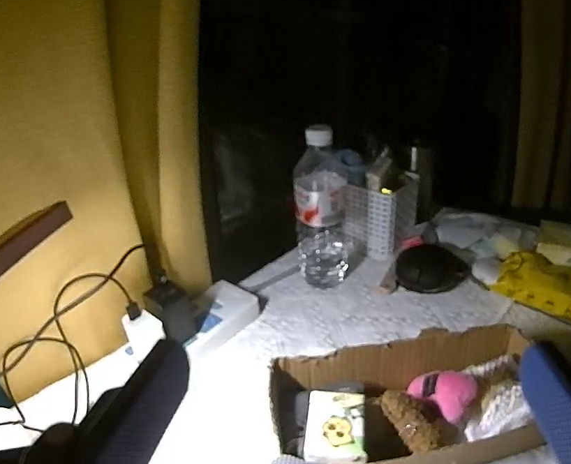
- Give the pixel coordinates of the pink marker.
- There isn't a pink marker in this view.
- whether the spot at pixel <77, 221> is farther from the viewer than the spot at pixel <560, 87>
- no
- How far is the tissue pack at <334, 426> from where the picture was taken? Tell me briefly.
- 306 millimetres, roughly.
